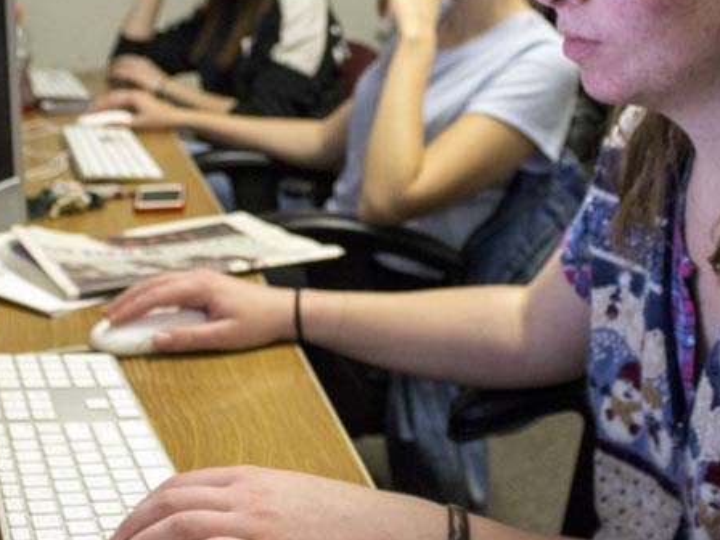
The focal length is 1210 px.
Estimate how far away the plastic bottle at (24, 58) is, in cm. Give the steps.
Opposite edges: (17, 4), (29, 112)
Real size ≈ 23.9 cm
Apparent size = √((29 − 17)² + (112 − 4)²) = 109 px
Distance from the camera = focal length × real size / apparent size = 1210 × 23.9 / 109 = 265.3 cm
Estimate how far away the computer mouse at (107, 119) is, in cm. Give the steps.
Opposite edges: (76, 119), (133, 117)
Real size ≈ 11.1 cm
Apparent size = √((133 − 76)² + (119 − 117)²) = 57 px
Distance from the camera = focal length × real size / apparent size = 1210 × 11.1 / 57 = 235.6 cm
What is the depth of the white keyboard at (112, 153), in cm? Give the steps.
Opposite edges: (62, 128), (163, 178)
Real size ≈ 18.7 cm
Apparent size = √((163 − 62)² + (178 − 128)²) = 113 px
Distance from the camera = focal length × real size / apparent size = 1210 × 18.7 / 113 = 200.2 cm
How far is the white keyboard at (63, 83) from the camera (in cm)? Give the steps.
Opposite edges: (30, 85), (89, 90)
Real size ≈ 13.9 cm
Apparent size = √((89 − 30)² + (90 − 85)²) = 59 px
Distance from the camera = focal length × real size / apparent size = 1210 × 13.9 / 59 = 285.1 cm
